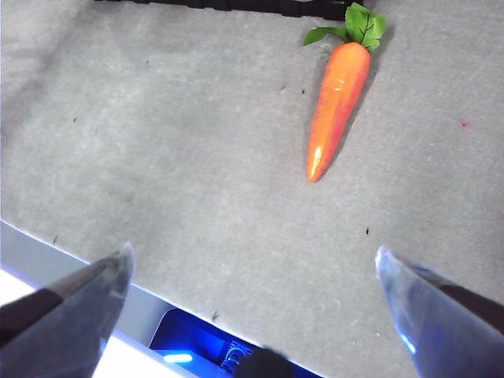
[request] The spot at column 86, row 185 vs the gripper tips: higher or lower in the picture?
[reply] higher
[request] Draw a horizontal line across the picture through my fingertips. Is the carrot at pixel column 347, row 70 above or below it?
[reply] above
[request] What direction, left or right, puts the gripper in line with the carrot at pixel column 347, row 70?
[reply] right
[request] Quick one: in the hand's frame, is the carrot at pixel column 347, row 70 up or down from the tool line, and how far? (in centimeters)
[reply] 5.4 up
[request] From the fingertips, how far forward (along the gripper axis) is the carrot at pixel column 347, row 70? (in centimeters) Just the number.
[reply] 24.2
